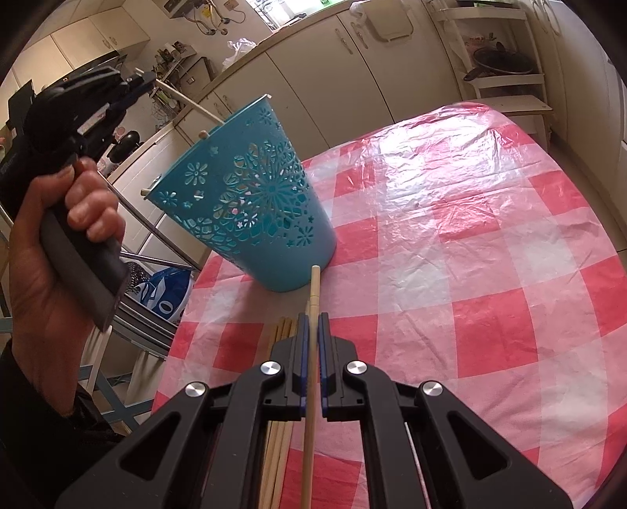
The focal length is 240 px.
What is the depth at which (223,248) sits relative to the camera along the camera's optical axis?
0.190 m

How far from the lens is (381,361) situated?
0.152 m

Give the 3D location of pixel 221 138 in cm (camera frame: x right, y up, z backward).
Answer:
(-5.7, 7.7, -12.8)

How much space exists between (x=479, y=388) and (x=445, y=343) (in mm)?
40

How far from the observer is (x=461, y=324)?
136mm

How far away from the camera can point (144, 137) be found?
1.378m

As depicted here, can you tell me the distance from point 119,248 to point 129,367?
2.231 ft

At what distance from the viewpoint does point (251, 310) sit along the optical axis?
0.823ft

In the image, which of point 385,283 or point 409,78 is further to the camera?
point 409,78

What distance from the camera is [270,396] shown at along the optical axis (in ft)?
0.230

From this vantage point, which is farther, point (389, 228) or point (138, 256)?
point (138, 256)

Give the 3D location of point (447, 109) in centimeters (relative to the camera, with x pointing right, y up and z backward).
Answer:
(21.3, 24.5, -28.3)

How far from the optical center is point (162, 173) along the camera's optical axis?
109.1cm

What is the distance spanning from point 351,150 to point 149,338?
0.654 m

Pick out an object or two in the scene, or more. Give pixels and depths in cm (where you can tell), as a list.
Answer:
- chopstick (312, 352)
- table (490, 242): 15.5 cm
- teal cut-out basket (251, 211): 16.7 cm

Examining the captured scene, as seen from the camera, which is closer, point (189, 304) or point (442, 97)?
point (189, 304)

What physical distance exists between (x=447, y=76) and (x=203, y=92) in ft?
4.021

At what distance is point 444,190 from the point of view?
211mm
